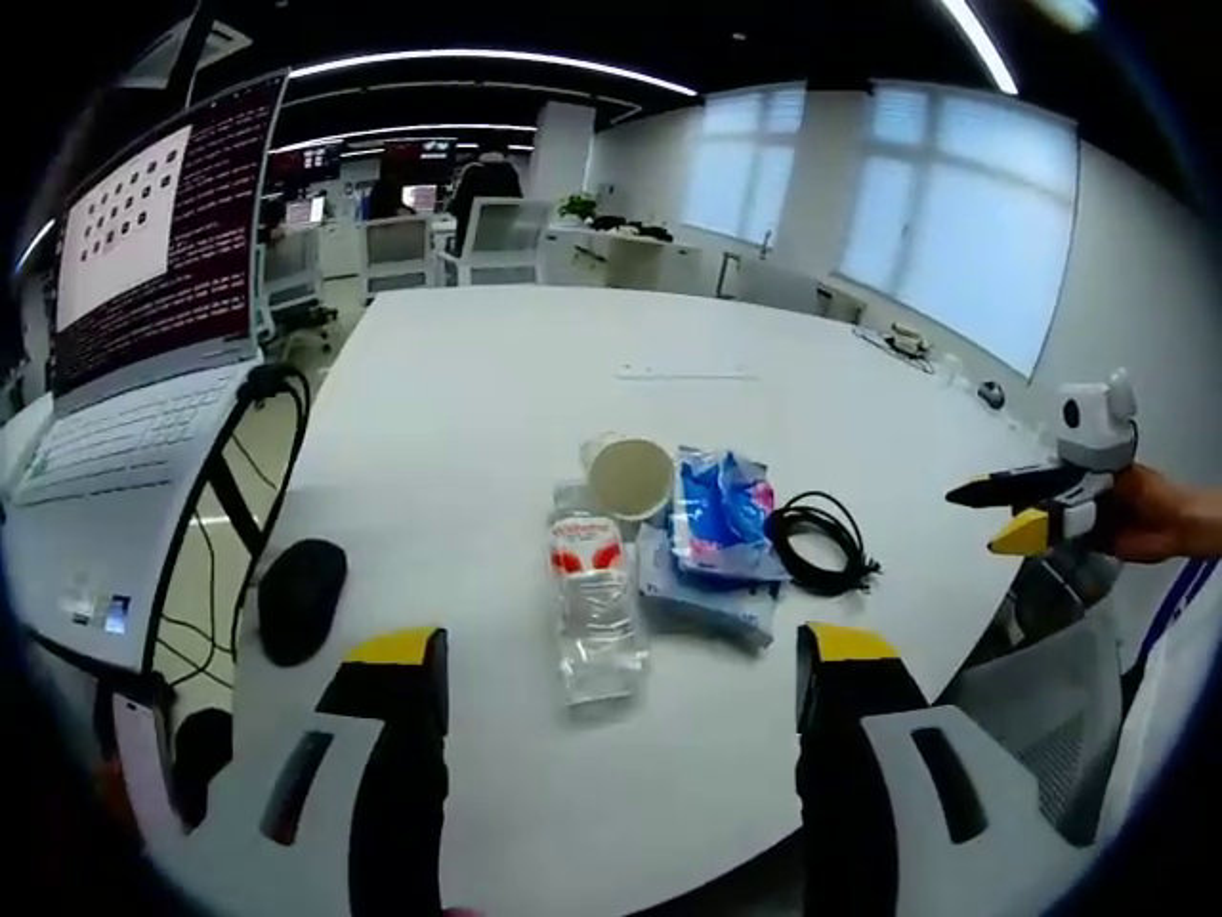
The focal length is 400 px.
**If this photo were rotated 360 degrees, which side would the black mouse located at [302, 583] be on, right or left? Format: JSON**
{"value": "left"}

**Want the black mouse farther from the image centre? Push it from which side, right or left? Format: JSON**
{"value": "right"}

